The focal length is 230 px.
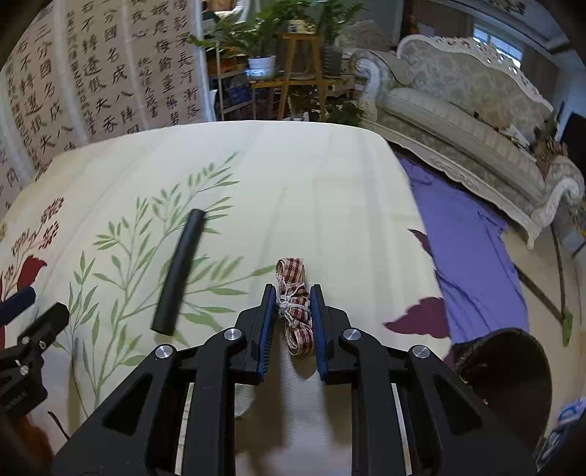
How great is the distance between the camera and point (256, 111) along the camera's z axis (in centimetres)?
142.1

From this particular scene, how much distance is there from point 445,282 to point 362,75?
1392 millimetres

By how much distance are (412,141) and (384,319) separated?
152.0 cm

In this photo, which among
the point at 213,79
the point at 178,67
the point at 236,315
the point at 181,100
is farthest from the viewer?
the point at 213,79

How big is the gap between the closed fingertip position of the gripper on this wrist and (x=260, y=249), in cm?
4.1

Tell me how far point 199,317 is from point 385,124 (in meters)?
1.62

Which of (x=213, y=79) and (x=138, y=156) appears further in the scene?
(x=213, y=79)

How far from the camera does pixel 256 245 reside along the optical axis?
15.0cm

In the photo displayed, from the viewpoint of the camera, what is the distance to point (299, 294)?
0.11 meters

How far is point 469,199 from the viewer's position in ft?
3.76

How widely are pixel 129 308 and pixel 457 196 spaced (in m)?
1.59

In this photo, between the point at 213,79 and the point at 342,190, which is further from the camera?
the point at 213,79

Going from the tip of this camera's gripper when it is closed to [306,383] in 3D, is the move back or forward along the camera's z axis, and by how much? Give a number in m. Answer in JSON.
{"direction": "back", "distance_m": 0.033}

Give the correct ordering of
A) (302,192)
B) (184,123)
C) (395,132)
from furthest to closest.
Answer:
(395,132) > (184,123) > (302,192)

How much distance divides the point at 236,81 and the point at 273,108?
12.45 inches

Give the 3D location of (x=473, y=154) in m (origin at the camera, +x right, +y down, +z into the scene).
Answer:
(1.081, -0.496, 0.974)

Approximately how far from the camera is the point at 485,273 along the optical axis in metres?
0.82

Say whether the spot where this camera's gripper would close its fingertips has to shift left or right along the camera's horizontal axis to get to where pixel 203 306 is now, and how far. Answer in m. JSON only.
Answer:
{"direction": "left", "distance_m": 0.055}

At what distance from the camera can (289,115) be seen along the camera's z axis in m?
1.23

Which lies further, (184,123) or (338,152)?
(184,123)

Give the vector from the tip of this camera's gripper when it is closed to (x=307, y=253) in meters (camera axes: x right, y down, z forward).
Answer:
(0.007, -0.025, 0.017)

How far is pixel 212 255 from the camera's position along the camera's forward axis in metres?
0.14

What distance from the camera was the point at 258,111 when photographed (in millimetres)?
1417

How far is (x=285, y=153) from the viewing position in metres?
0.23

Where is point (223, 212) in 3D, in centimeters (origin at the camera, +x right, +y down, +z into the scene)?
(-5.5, -1.9, 17.0)

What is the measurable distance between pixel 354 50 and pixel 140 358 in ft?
5.94

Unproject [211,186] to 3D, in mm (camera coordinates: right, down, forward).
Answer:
(-75, -46, 192)
